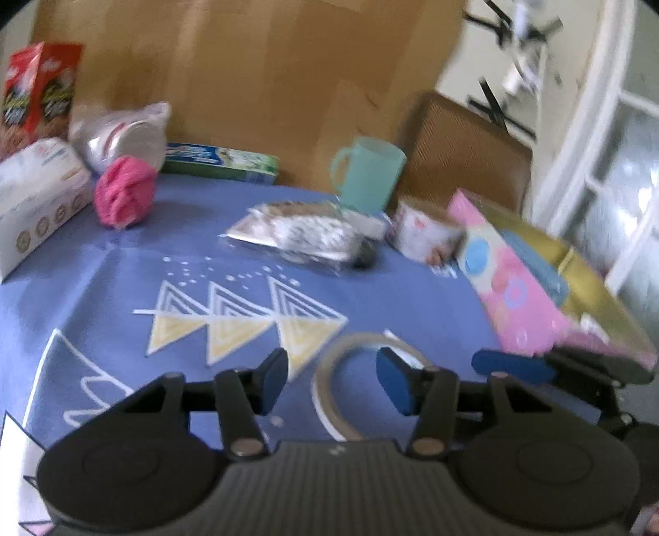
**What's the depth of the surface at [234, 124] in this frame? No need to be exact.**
~422 mm.

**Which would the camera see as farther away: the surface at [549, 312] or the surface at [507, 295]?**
The surface at [507, 295].

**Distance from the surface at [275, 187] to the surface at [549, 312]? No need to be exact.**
~375 mm.

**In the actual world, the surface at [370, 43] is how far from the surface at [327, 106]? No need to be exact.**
~135 mm.

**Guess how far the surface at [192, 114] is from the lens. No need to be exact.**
~391 mm.

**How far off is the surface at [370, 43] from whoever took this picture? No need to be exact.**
~381 mm.

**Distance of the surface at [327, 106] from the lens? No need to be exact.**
~442 mm.

